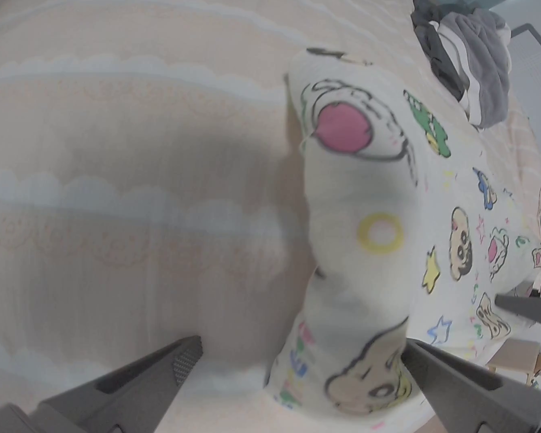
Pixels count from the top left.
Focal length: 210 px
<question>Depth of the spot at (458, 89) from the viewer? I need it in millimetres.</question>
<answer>approx. 232 millimetres</answer>
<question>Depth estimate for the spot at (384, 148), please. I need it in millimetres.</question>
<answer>approx. 59 millimetres</answer>
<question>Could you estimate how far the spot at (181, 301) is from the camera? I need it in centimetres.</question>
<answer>approx. 8.0 centimetres</answer>
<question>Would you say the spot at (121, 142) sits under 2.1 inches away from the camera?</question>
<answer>no</answer>
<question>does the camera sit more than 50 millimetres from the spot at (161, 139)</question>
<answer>yes</answer>
